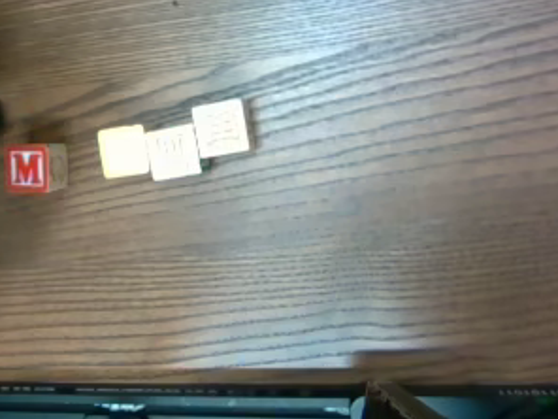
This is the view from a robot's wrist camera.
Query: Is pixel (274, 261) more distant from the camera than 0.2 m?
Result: Yes.
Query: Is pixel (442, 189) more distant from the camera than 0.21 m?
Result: Yes.
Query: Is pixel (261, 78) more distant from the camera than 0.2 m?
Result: Yes.
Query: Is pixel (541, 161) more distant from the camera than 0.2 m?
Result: Yes.
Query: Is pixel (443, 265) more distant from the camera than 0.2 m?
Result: Yes.
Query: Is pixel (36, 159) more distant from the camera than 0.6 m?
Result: No.
